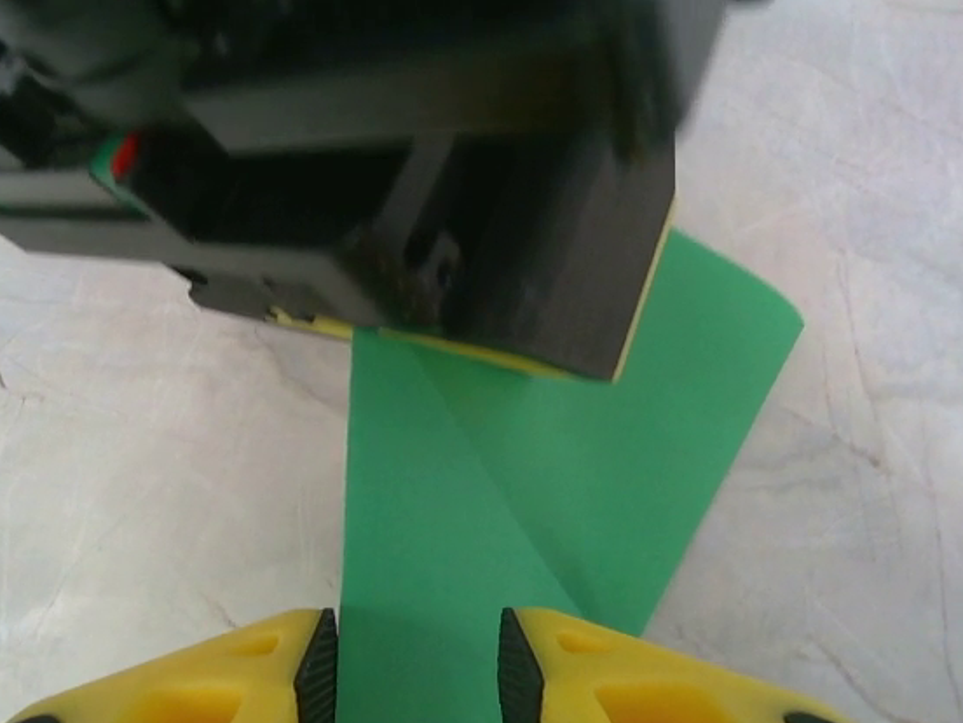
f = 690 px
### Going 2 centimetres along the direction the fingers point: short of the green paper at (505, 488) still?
yes

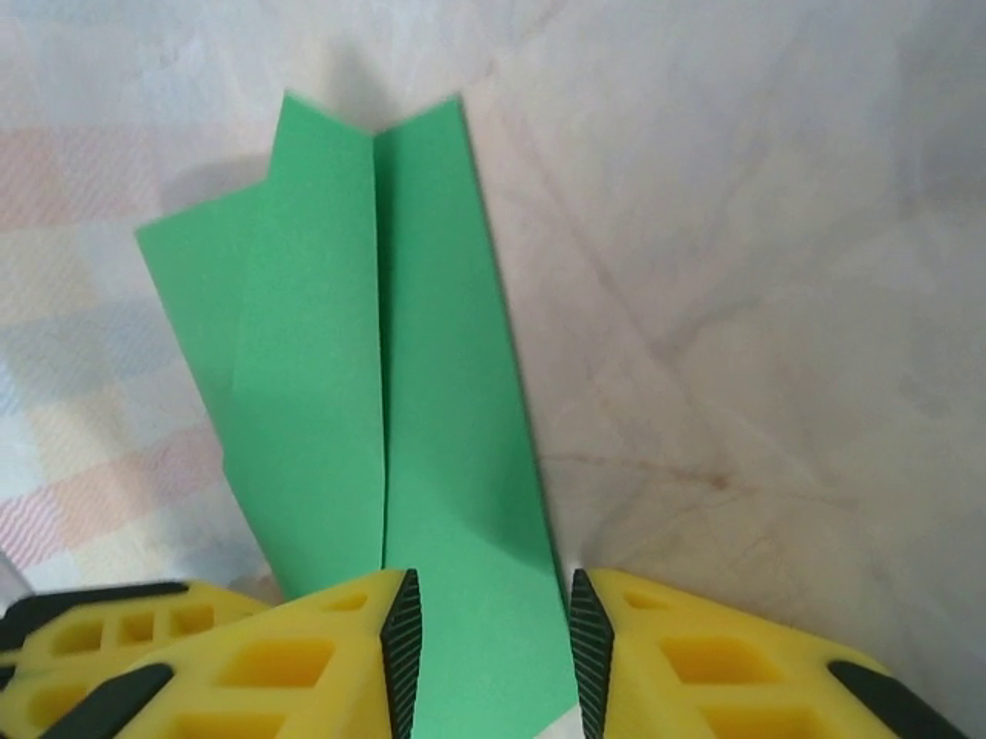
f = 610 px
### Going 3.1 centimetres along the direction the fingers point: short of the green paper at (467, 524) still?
no

